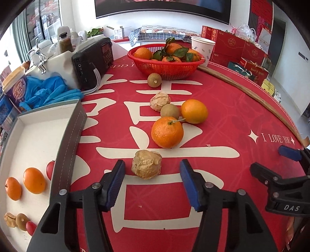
Operator: The papery fruit at [146, 164]: how wide in inches?
Robot: approx. 1.1 inches
Operator: closest to cam between the table at [223, 108] and the papery fruit at [146, 164]?
Robot: the papery fruit
